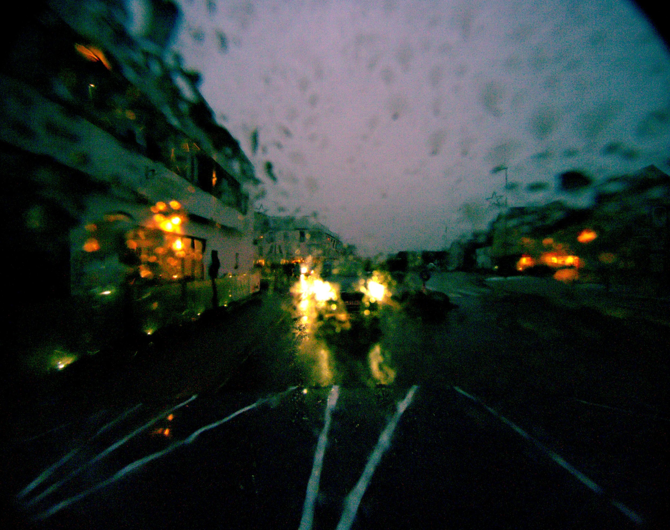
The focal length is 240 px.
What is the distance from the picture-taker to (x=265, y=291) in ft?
45.7

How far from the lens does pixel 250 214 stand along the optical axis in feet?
52.8

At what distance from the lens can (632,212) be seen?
88.1 feet

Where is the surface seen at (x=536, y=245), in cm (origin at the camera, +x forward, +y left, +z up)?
(3630, -3086, 343)

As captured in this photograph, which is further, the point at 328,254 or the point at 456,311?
the point at 328,254

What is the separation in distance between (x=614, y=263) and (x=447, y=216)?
115ft

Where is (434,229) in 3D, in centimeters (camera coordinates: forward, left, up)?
(767, -321, 123)

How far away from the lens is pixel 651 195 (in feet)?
86.9

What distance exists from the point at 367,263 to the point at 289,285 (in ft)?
57.4

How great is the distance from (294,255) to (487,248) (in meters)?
46.4

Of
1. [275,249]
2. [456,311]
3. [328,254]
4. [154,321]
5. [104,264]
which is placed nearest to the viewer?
[154,321]

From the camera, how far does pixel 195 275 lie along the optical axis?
10075 mm

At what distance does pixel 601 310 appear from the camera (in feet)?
22.0

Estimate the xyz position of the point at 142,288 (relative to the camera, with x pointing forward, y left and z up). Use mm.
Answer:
(7060, 5818, -624)

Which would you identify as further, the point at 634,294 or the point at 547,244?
the point at 547,244

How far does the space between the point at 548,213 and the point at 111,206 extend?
4894cm

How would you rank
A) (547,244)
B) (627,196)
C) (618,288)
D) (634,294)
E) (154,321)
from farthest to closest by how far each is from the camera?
1. (547,244)
2. (627,196)
3. (618,288)
4. (634,294)
5. (154,321)

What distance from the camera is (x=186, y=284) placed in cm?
977

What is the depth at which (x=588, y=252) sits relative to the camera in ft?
91.0

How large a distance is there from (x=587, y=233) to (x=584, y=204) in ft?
18.8

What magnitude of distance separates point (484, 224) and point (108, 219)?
67.8 metres

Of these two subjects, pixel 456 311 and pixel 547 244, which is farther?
pixel 547 244

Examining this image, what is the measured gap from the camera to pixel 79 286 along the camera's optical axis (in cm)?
503
